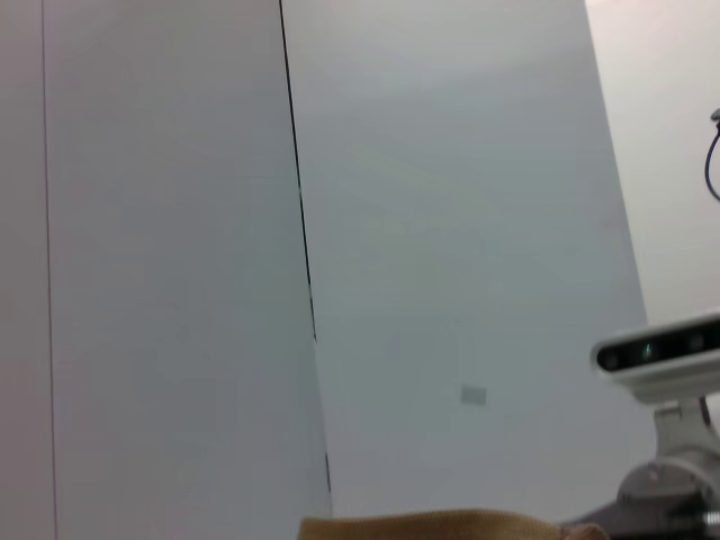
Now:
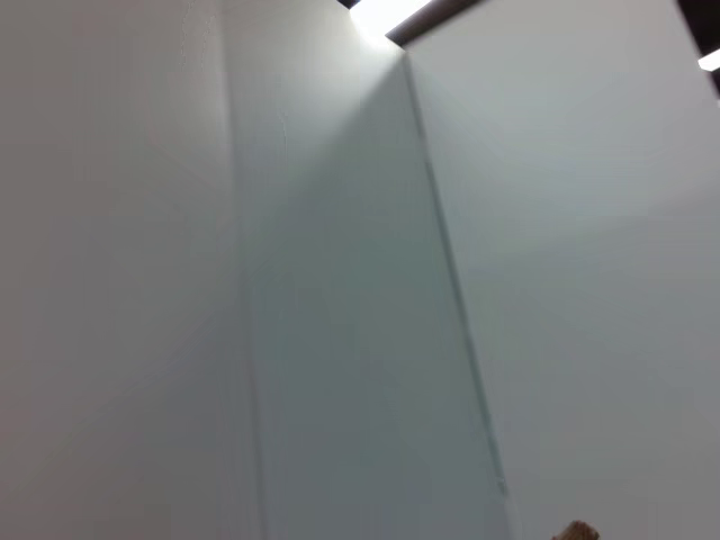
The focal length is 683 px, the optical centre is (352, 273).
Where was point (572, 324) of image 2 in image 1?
[399, 178]
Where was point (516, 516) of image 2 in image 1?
[326, 358]
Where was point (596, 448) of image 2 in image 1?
[407, 297]
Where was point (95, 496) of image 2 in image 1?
out of view
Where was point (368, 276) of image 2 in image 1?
[193, 102]
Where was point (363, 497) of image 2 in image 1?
[172, 332]
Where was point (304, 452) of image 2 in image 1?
[106, 282]
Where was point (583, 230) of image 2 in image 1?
[422, 82]
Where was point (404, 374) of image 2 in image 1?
[226, 213]
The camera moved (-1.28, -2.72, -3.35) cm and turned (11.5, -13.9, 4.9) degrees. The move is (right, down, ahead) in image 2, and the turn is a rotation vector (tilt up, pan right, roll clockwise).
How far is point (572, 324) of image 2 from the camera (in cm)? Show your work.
Match in image 1: (399, 178)
Lens distortion: small
Without the rotation = (399, 178) rotated by (-11.5, 13.9, -4.9) degrees = (568, 304)
Shift in y = 304 - 324 = -20 px
Pixels from centre = 304 - 273 = 31 px
Depth = (focal length * move down - pixels from centre * move ahead) / shift = (683 * (-2.72) - 31 * (-3.35)) / (-20) = (-1857.76 - (-103.85)) / (-20) = -1753.91 / (-20) = 87.7 cm
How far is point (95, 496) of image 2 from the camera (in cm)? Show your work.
Match in image 1: out of view, so can't triangulate
Estimated depth ~ 48.4 cm
